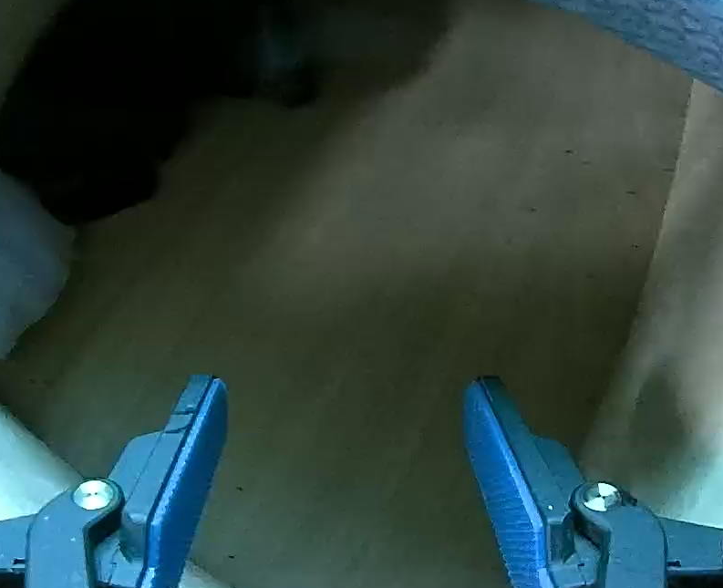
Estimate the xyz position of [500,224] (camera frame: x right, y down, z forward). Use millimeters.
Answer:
(63, -31, 247)

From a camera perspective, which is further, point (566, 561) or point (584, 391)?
point (584, 391)

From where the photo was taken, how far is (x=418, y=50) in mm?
285

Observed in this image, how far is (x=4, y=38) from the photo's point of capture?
0.666ft

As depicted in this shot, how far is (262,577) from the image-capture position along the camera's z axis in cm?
19.2

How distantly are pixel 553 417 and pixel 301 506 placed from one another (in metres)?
0.11

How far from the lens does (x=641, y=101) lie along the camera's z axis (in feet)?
0.92

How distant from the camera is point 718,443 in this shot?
0.12 metres

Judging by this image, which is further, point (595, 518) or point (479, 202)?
point (479, 202)

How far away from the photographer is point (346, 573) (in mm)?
194

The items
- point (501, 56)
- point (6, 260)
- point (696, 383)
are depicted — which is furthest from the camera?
point (501, 56)

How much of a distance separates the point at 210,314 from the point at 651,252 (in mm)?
205

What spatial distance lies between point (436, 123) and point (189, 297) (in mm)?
144

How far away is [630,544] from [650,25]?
0.10 meters

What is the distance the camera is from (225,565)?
193mm

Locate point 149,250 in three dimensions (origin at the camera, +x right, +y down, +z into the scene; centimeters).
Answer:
(-9.5, -1.8, 23.8)

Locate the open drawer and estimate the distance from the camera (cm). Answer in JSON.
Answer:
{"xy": [346, 294], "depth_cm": 23.4}

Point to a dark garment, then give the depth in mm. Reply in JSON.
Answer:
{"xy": [135, 94], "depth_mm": 237}

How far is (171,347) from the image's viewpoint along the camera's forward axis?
223 mm
